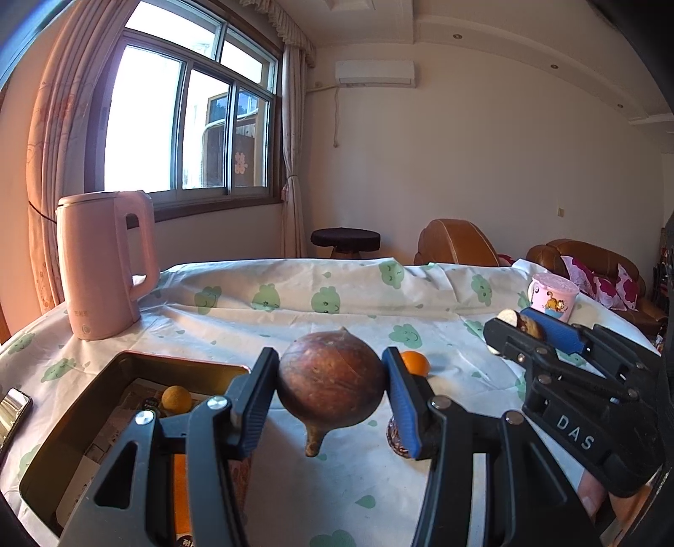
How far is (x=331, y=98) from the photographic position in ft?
6.952

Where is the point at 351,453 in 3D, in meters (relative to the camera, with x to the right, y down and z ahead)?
(0.017, 0.127, 0.167)

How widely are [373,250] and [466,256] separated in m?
0.999

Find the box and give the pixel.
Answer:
(63, 441)

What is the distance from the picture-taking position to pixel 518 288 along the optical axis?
423 millimetres

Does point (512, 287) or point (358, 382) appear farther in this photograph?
point (512, 287)

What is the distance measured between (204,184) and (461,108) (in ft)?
7.870

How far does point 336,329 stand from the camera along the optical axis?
1.144 ft

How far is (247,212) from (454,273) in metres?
1.711

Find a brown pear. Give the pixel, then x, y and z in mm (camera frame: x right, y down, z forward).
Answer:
(332, 381), at (1, 34, 91)

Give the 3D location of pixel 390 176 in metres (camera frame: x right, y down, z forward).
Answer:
(0.583, -1.069, 2.267)

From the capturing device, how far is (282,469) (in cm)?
15.0

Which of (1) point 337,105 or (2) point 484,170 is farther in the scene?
(1) point 337,105

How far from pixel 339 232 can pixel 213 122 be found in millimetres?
1391

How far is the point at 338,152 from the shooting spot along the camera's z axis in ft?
7.582

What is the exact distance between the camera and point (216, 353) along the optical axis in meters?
0.279

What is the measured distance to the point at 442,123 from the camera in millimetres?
1934

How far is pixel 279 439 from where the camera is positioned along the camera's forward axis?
6.98 inches

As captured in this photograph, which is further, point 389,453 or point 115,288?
point 115,288
